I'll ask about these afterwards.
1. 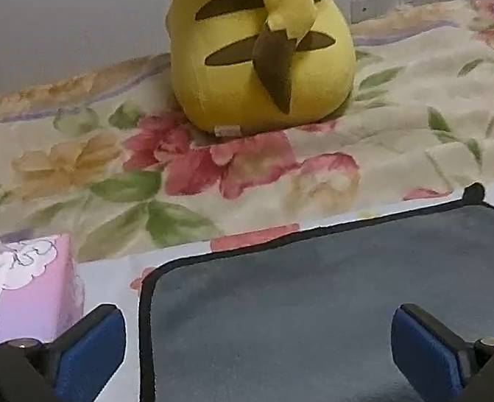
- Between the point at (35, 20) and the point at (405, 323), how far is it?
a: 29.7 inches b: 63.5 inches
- b
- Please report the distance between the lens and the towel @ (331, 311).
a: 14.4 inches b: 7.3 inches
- a
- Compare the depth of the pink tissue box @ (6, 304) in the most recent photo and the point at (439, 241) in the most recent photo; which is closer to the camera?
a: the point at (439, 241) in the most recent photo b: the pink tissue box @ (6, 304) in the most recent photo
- b
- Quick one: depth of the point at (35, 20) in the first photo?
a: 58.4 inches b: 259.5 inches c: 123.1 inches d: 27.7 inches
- a
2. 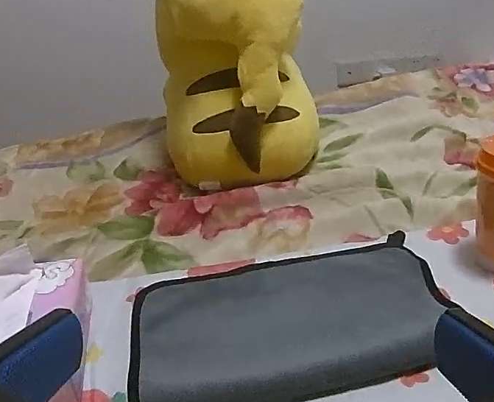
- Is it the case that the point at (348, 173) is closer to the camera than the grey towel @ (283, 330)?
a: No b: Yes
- a
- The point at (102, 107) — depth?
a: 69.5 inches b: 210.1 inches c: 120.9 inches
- a
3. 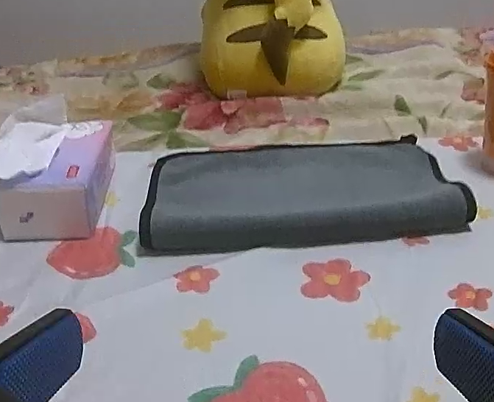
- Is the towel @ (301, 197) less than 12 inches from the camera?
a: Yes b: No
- b
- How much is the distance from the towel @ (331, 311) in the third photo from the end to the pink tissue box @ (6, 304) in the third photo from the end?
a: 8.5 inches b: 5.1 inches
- a
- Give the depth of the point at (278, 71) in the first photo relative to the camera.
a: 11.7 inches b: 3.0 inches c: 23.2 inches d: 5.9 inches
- c
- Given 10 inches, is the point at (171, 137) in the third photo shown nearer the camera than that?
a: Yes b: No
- b
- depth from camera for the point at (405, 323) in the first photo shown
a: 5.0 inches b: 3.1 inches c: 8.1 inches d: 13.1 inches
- a
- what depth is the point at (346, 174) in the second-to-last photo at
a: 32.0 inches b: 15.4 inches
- a
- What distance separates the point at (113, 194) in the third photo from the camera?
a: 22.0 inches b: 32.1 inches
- a
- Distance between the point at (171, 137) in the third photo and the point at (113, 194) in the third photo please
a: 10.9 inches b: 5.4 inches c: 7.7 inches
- c
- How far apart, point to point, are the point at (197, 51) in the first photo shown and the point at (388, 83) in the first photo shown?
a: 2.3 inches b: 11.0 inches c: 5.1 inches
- b
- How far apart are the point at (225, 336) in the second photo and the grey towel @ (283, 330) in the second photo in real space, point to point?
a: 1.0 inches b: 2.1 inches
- b
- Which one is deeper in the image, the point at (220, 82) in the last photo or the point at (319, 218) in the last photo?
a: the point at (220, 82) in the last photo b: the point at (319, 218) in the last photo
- a
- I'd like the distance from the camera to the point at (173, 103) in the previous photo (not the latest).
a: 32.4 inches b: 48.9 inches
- a
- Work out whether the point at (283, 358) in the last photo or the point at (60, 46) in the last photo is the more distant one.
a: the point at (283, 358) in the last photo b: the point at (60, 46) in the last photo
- b
